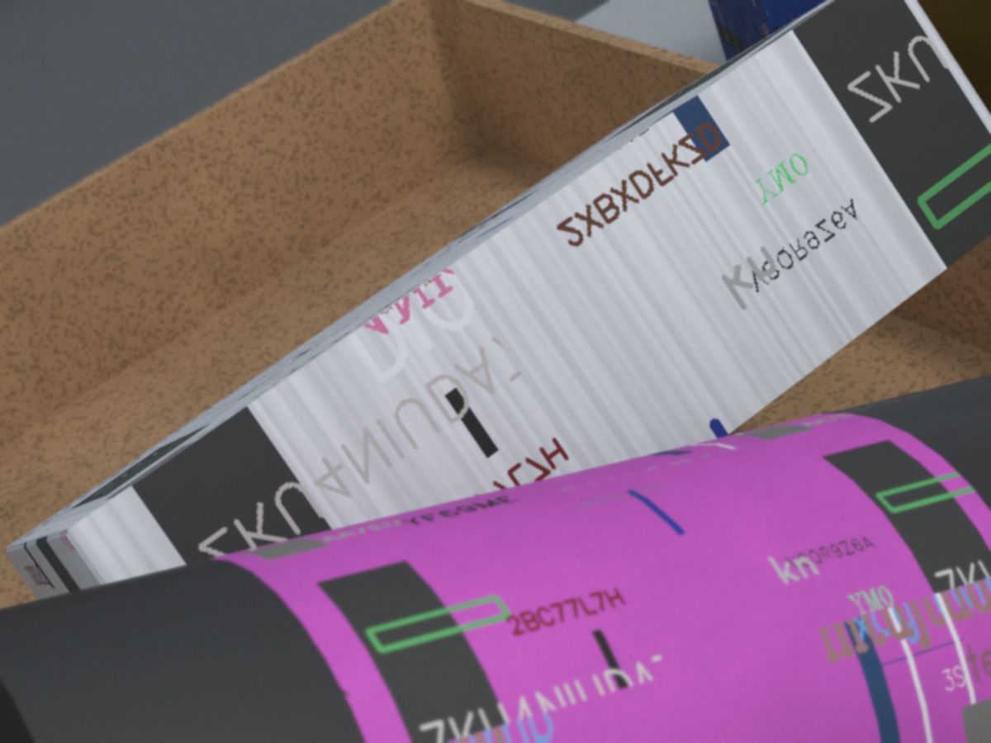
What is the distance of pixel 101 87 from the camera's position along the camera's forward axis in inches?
136.77

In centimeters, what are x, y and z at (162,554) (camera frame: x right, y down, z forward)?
(-6.2, 3.4, 38.8)

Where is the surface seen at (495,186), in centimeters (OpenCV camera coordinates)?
(0.0, -7.2, 81.1)

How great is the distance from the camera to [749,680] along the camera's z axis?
295 mm

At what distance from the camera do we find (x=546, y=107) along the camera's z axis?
774 mm

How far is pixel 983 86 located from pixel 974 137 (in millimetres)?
155

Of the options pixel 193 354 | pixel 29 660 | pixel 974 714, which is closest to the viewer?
pixel 29 660

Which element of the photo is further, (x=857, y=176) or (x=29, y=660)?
(x=857, y=176)

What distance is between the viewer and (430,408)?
0.406m

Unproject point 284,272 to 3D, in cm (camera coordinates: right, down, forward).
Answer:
(-8.2, -3.9, 81.1)

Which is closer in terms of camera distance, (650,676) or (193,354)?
(650,676)

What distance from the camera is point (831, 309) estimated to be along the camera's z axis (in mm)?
433

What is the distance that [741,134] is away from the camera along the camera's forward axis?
1.415 feet

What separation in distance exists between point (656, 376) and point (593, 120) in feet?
1.113

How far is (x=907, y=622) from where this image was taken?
310 mm

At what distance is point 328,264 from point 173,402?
0.089 metres

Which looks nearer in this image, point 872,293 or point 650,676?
point 650,676

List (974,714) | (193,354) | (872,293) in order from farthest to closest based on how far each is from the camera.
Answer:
(193,354), (872,293), (974,714)

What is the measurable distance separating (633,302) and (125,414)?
1.233 feet

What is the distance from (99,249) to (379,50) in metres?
0.133

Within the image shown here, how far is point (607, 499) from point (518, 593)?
0.098 feet

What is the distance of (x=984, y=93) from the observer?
59.7cm

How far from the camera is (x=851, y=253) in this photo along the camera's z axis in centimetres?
43.6
